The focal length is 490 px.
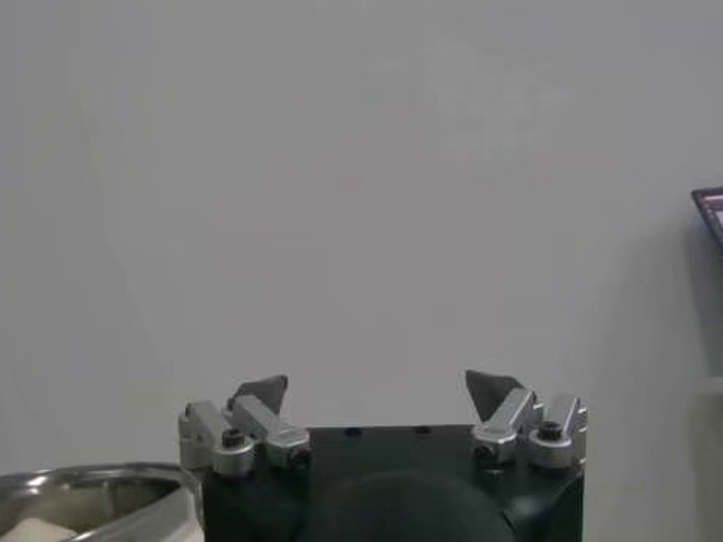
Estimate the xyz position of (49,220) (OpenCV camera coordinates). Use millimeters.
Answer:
(-413, -67, 641)

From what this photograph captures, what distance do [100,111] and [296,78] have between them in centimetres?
26.8

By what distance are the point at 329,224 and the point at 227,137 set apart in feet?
0.59

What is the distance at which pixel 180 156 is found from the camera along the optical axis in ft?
2.13

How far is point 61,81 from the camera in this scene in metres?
0.66

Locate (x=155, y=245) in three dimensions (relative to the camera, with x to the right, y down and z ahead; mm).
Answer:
(-270, -34, 638)

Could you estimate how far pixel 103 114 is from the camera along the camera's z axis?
658mm

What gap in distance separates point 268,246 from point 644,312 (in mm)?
499

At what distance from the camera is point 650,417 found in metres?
0.60

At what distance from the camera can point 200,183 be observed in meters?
0.65

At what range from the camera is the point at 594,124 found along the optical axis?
0.66m

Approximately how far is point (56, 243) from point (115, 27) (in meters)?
0.31

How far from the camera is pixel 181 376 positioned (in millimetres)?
613

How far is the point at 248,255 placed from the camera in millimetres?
640

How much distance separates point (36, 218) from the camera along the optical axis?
64.1 centimetres

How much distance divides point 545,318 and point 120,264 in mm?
557

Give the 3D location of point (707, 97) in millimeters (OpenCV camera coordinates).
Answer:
(488, -243, 676)

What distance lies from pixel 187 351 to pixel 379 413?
25.6 cm
